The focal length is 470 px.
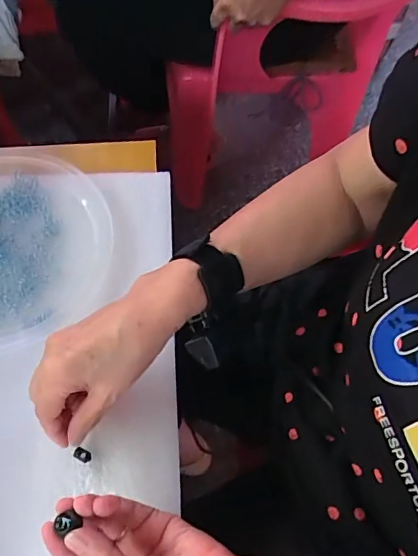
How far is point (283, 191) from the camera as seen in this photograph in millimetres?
427

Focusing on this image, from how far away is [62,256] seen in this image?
481 millimetres

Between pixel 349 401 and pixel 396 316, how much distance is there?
8.8 cm

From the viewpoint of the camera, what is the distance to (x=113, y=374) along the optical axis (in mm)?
347

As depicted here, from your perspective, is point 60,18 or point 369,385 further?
point 60,18

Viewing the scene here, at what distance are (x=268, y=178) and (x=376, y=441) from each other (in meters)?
0.920

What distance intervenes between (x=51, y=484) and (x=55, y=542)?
101mm

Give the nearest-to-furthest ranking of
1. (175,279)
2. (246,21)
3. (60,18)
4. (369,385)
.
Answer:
(369,385) < (175,279) < (246,21) < (60,18)

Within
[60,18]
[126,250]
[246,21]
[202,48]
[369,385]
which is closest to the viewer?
[369,385]

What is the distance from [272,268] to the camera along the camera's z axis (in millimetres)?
416

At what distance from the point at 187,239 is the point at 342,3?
52.9cm

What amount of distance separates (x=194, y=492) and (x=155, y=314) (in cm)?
59.2

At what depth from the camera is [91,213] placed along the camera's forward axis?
0.513m

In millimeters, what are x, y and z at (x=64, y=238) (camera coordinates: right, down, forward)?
(-156, -42, 493)

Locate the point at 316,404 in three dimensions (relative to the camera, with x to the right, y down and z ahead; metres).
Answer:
(0.091, 0.111, 0.419)

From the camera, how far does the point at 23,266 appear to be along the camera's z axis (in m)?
0.467

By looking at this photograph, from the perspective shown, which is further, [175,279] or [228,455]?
[228,455]

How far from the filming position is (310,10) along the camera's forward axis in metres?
0.711

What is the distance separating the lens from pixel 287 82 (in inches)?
34.84

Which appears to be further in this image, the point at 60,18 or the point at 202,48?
the point at 202,48

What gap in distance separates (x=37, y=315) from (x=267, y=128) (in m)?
0.940

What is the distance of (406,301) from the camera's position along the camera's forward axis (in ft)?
0.966

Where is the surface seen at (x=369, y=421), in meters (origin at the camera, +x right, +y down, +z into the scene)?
(0.105, 0.096, 0.325)
